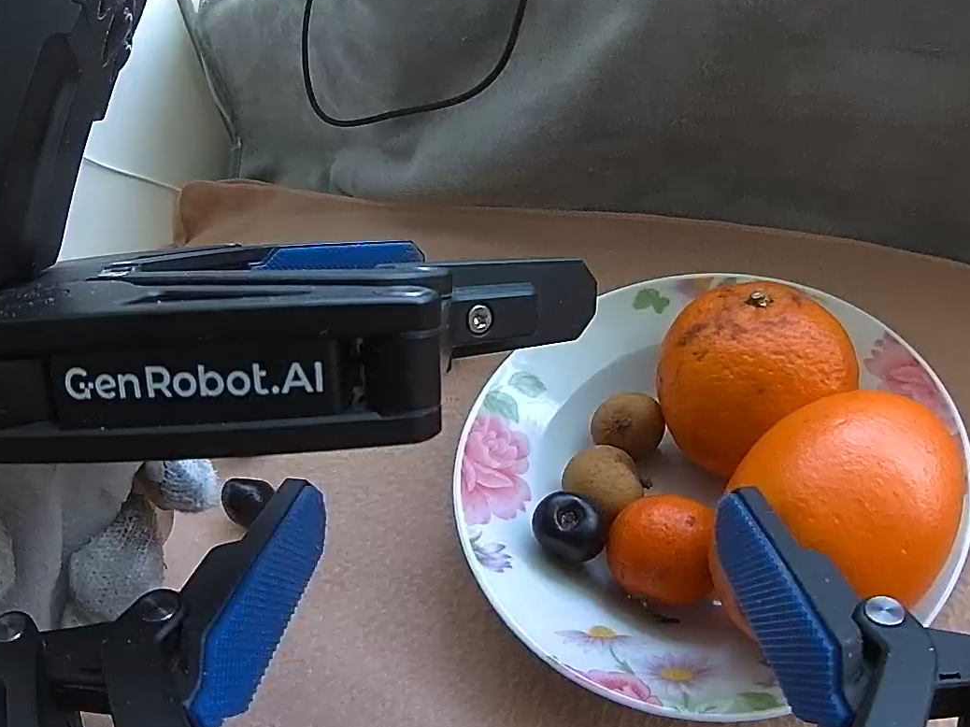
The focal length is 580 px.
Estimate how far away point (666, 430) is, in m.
0.211
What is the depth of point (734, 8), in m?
0.205
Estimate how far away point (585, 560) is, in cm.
16.2
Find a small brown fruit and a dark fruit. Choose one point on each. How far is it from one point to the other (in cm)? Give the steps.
Small brown fruit: at (629, 419), depth ≈ 19.9 cm
Dark fruit: at (566, 520), depth ≈ 16.5 cm
Offset across the image ≈ 3.6 cm
Depth offset = 19.9 - 16.5 = 3.4 cm
Distance = sqrt(offset across the image^2 + depth offset^2) = sqrt(3.6^2 + 3.4^2) = 5.0 cm
